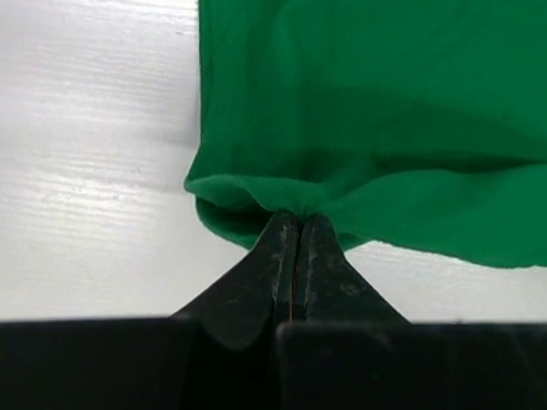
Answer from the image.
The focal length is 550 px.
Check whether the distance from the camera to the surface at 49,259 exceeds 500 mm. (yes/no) no
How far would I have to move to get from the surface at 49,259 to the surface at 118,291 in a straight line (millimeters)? 39
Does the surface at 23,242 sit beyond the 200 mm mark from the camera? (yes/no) yes
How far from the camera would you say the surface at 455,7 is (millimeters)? 280
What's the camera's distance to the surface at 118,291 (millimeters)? 309
